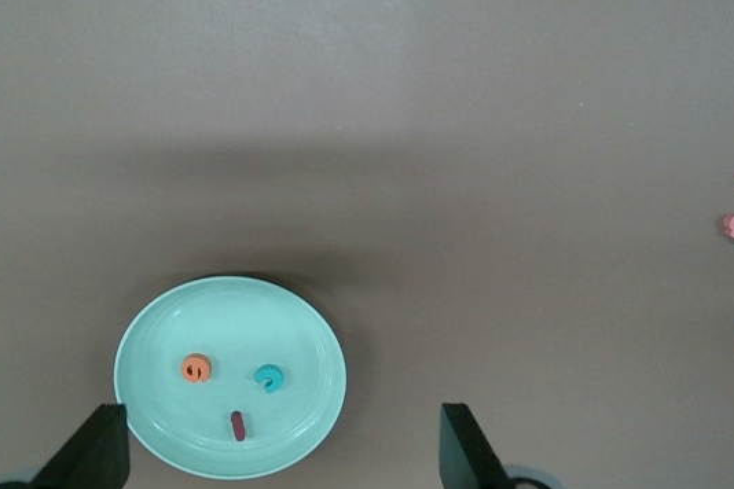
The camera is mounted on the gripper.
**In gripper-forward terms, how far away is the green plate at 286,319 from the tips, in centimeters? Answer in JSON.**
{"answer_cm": 29.7}

